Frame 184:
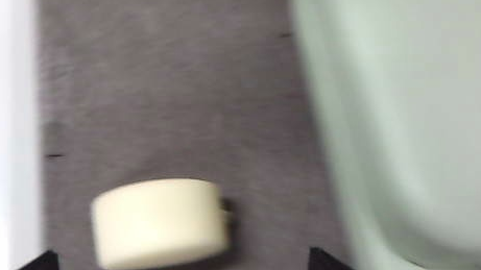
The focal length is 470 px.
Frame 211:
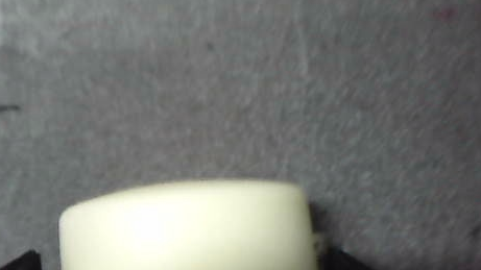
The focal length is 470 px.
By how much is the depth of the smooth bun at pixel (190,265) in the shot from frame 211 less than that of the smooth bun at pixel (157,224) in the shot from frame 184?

11.3 centimetres

